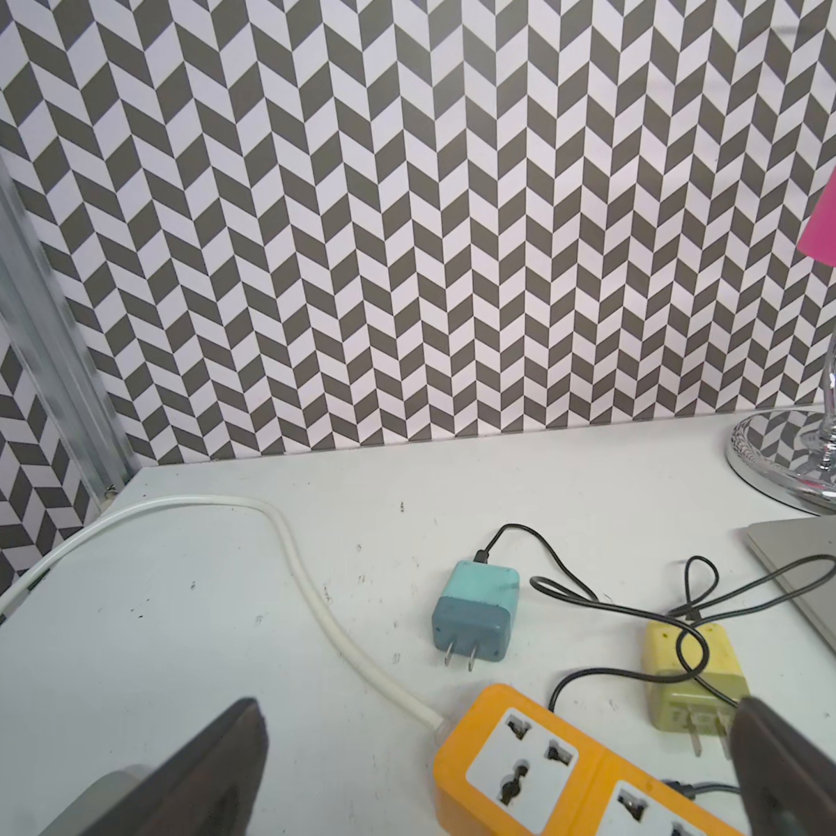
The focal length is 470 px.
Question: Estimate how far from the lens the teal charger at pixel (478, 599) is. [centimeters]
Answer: Roughly 25.5 centimeters from the viewpoint.

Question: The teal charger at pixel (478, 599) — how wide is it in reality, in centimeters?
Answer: Maybe 4.2 centimeters.

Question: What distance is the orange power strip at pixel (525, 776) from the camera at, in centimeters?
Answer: Around 17.4 centimeters.

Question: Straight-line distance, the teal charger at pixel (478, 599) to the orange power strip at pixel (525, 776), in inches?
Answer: Somewhere around 3.5 inches.

